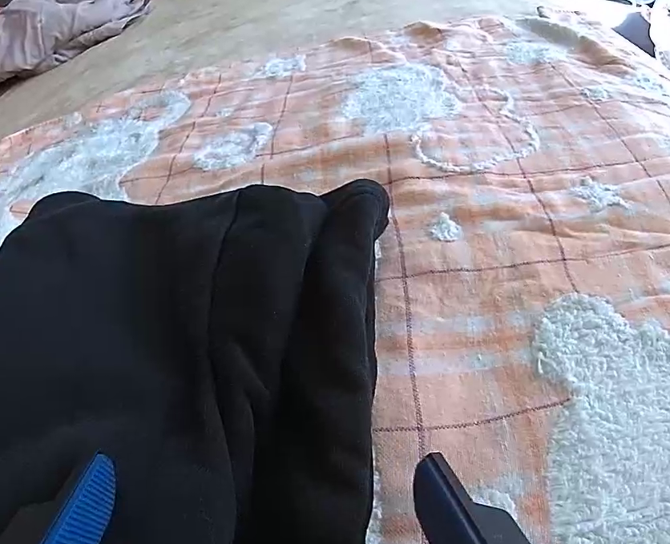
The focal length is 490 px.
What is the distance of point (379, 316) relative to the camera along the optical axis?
0.211 metres

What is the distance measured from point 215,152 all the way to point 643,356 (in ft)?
1.024

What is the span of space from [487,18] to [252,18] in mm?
375

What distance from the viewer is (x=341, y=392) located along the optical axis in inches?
5.42

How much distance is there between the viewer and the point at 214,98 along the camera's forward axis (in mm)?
450

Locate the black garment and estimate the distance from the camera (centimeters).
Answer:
(179, 418), 13.3 centimeters

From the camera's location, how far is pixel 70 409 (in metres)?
0.137

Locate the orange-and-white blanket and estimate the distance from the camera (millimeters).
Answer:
(549, 225), 233 millimeters

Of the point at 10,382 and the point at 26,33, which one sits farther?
the point at 26,33

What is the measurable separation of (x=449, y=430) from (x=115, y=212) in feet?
0.630

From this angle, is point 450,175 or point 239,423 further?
point 450,175

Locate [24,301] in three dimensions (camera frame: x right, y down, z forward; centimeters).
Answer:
(-13.7, 1.0, 18.7)

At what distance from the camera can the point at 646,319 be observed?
18.2 cm

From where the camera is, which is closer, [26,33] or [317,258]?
[317,258]

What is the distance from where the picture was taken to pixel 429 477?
97 mm

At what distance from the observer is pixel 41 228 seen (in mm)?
231

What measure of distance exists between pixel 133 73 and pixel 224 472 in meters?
0.662

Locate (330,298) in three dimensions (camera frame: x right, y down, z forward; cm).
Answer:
(-0.1, 0.9, 16.1)

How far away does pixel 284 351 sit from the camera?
5.96 inches
